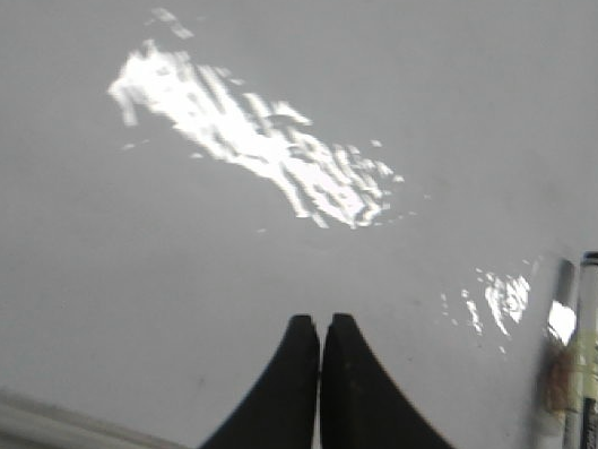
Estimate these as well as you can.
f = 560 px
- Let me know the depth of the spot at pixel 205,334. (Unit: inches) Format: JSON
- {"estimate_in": 7.9}
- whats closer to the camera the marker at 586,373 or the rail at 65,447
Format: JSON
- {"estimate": "rail"}
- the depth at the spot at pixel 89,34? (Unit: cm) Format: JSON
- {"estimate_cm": 19.2}
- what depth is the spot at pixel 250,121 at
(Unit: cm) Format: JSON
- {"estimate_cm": 21.8}
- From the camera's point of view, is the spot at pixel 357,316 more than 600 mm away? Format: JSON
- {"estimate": false}
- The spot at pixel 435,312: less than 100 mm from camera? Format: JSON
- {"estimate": false}
